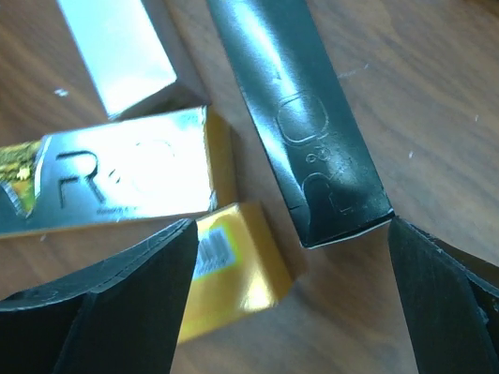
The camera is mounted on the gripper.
Which side of the fingers is the silver-grey box at (136, 59) on, and how far over? A rough figure will do. Say it as you would aloud.
Answer: Left seven centimetres
Sideways adjustment for the yellow box at (243, 278)? A rough figure will do. Say it as you would aloud.
Answer: Left two centimetres
How far must the end effector move forward until its tips are level with the silver-grey box at (136, 59)? A rough figure will do. Say it as you would aloud.
Answer: Seven centimetres
